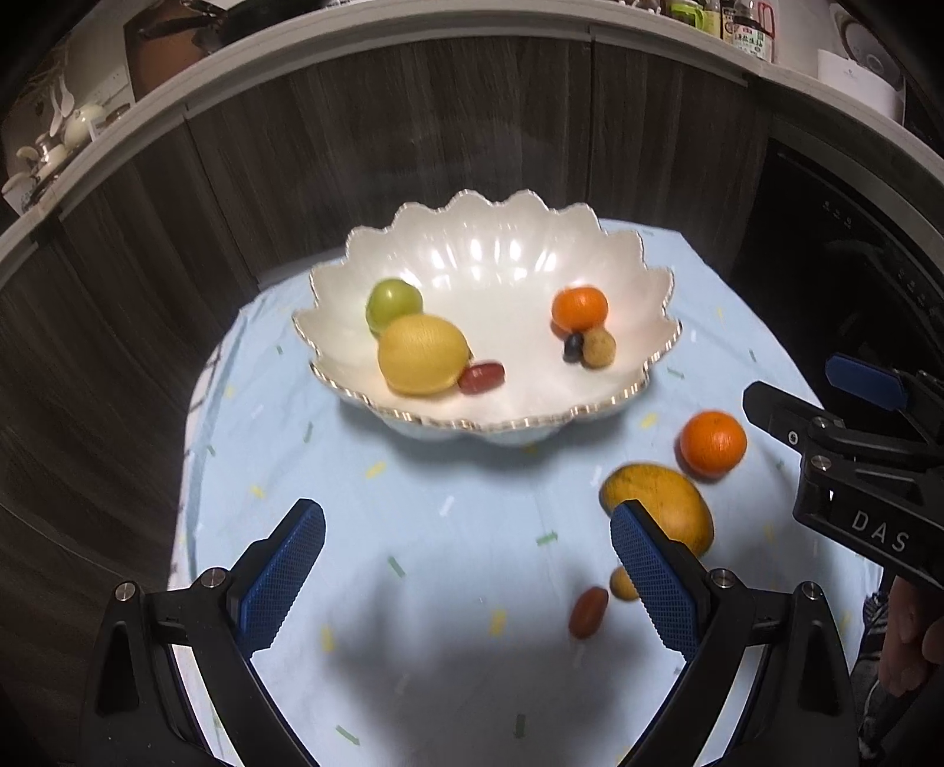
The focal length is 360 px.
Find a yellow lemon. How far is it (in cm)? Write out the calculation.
Pixel: (420, 350)
Edge pixels: (377, 355), (469, 355)
Size in pixels = 469 - 377 = 92 px
True size ≈ 6.1 cm
Distance = focal length × true size / size in pixels = 360 × 6.1 / 92 = 23.9 cm
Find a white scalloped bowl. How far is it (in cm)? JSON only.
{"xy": [489, 267], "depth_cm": 34.3}
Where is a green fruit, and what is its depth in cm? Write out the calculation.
Pixel: (395, 299)
Edge pixels: (365, 315), (416, 288)
Size in pixels = √((416 - 365)² + (315 - 288)²) = 58 px
True size ≈ 4.6 cm
Distance = focal length × true size / size in pixels = 360 × 4.6 / 58 = 28.6 cm
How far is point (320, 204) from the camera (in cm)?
45.8
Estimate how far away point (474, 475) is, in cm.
22.7
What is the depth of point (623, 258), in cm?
27.9
